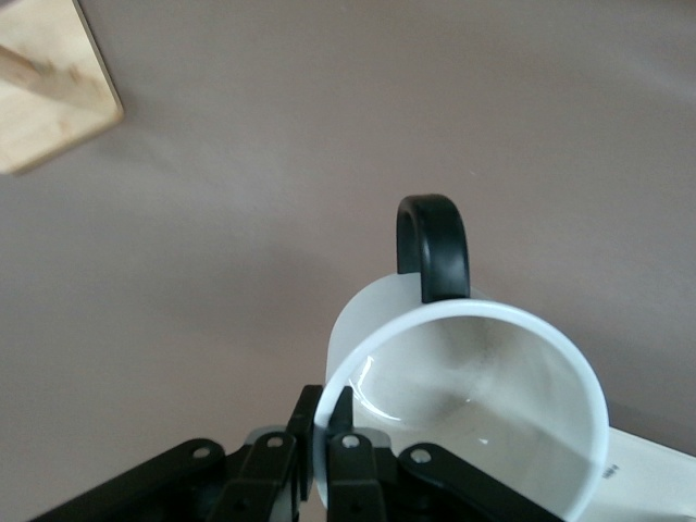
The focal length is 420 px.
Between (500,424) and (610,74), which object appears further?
(610,74)

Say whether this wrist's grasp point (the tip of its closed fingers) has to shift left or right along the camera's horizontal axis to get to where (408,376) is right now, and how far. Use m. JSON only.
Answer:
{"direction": "right", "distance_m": 0.039}

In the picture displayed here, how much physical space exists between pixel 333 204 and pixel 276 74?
0.486ft

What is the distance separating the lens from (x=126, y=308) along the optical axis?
46.1 centimetres

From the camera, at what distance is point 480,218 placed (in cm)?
41.6

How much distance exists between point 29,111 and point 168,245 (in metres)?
0.210

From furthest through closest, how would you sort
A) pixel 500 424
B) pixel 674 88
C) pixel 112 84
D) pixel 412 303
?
pixel 112 84 → pixel 674 88 → pixel 500 424 → pixel 412 303

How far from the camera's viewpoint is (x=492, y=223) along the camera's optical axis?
41.5 centimetres

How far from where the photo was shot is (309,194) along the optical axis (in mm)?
435

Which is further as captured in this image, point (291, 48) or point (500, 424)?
point (291, 48)

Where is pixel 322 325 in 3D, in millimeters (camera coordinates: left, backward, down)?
(30, -437, 62)

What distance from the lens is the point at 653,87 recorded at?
1.294 ft

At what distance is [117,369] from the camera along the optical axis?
0.464 metres

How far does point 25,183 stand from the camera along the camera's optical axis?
1.542 feet

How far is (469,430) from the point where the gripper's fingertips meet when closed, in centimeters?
7.5

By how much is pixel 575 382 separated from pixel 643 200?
0.345 m

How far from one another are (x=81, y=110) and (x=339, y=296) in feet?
1.125

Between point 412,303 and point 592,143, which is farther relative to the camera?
point 592,143

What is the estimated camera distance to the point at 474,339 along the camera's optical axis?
19.7 centimetres

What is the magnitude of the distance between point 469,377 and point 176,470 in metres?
0.142

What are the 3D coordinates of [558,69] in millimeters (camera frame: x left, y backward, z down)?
(-200, -403, -190)

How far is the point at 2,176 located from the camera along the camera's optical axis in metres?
0.473

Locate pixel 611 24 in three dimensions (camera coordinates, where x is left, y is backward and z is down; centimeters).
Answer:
(-24.7, -39.7, -22.9)

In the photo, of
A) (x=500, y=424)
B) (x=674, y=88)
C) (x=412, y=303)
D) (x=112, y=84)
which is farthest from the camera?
(x=112, y=84)

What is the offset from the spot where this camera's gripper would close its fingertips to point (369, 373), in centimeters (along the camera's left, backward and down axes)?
(-1.9, -5.1, -0.7)

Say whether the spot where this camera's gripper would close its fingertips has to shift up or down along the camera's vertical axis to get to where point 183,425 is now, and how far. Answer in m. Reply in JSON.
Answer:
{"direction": "down", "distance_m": 0.113}

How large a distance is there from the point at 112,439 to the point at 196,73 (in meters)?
0.413
